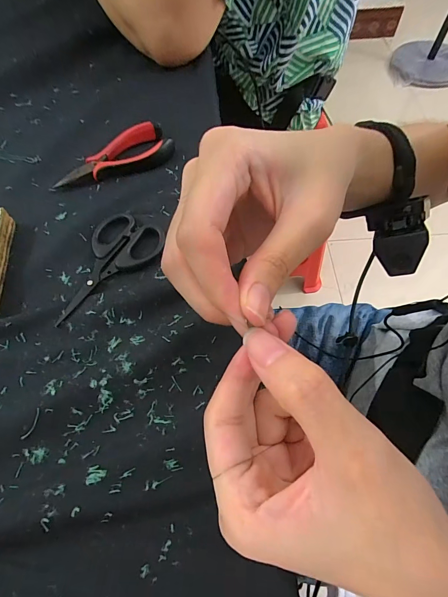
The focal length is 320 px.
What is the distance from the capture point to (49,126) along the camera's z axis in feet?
1.213

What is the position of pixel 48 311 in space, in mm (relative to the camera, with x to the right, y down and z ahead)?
(-137, 12, 249)

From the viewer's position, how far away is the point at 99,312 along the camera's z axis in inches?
9.60

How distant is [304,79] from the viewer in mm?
592

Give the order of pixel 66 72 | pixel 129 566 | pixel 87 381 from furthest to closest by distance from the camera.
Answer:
1. pixel 66 72
2. pixel 87 381
3. pixel 129 566

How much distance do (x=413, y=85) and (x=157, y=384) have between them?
81.63 inches

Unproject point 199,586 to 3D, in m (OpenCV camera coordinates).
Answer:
(-0.014, 0.159, 0.161)

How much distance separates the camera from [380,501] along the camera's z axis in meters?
0.094

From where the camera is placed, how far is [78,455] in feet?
0.636

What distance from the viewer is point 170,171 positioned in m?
0.330

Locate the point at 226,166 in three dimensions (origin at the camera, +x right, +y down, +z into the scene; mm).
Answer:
(0, -49, 131)

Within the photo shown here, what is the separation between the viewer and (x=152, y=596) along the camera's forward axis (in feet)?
0.518

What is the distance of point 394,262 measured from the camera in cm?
23.7

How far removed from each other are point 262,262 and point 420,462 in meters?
0.263

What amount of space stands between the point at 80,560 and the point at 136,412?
87 millimetres

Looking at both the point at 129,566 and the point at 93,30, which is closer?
the point at 129,566

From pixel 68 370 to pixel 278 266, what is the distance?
175 millimetres

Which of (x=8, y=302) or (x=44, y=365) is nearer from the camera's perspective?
(x=44, y=365)

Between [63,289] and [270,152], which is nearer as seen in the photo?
[270,152]

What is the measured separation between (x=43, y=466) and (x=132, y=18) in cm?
45.8

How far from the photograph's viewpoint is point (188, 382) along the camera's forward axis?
22.1cm

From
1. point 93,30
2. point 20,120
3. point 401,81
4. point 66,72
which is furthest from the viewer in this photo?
point 401,81

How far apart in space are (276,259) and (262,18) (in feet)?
1.792
